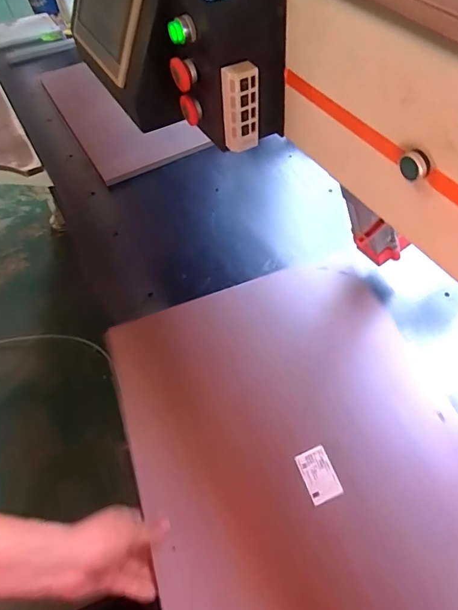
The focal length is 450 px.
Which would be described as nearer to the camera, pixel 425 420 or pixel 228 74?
pixel 228 74

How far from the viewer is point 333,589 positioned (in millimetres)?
573

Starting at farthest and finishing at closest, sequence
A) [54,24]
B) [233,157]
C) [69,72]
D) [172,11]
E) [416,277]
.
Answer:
[54,24] → [69,72] → [233,157] → [416,277] → [172,11]

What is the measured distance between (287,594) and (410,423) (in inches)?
9.79

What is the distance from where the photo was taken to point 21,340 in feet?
5.522

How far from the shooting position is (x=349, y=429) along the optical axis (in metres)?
0.629

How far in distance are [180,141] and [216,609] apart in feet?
2.948

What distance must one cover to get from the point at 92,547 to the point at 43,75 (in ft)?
4.061

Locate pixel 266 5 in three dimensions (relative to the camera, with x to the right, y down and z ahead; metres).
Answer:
(0.041, -0.331, 0.439)

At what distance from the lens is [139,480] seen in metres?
0.632

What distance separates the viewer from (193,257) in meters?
0.860

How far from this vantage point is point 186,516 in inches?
24.47

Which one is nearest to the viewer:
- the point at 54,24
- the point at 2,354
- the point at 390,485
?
the point at 390,485

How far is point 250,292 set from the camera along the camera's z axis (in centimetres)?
77.1

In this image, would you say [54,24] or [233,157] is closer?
[233,157]

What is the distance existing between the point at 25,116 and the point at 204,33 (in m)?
0.873

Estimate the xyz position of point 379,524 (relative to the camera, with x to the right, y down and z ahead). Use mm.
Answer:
(188, 261, 586)

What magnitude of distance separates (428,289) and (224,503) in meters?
0.537

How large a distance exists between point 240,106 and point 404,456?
1.613 feet

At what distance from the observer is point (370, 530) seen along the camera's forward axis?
58.6cm

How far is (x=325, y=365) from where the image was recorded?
2.174ft

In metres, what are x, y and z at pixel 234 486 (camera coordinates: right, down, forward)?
(0.012, 0.227, 0.632)

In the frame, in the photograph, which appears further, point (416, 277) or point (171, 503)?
point (416, 277)
